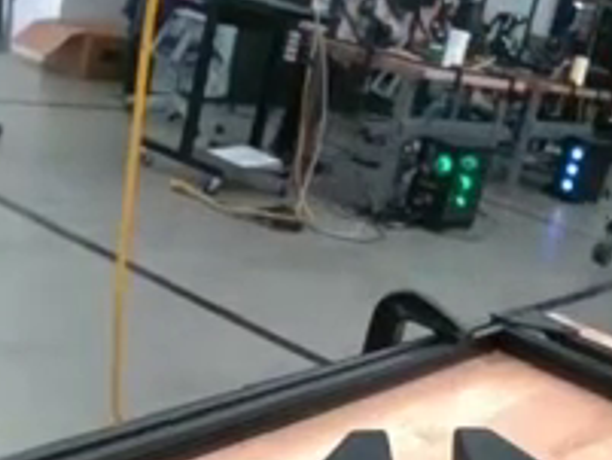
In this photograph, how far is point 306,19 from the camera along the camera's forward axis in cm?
460.0

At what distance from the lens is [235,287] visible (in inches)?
135.07

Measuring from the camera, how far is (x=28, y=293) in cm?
295.1

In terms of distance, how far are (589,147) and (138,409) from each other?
3543mm

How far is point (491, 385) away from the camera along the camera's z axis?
2.378 ft

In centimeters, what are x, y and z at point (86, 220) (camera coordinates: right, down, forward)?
(-83.8, -3.0, 380.9)

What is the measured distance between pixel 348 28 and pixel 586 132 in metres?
1.450

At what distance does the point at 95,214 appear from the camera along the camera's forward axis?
394.2 centimetres

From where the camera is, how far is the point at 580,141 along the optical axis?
5242 millimetres

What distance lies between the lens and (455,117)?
4967 mm

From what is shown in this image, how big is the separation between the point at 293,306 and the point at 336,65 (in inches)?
69.72

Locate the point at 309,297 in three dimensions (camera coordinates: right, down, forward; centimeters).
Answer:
(1.3, 24.1, 349.8)

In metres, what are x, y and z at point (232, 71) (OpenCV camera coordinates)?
(-0.355, -0.770, 4.911)

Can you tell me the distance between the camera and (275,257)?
3.920 meters

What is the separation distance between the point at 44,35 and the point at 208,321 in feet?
10.405

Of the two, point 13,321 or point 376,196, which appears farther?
point 376,196

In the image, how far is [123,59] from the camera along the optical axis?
5.778 meters

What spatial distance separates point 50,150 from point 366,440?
4843 millimetres

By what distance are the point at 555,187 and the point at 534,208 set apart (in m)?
0.191
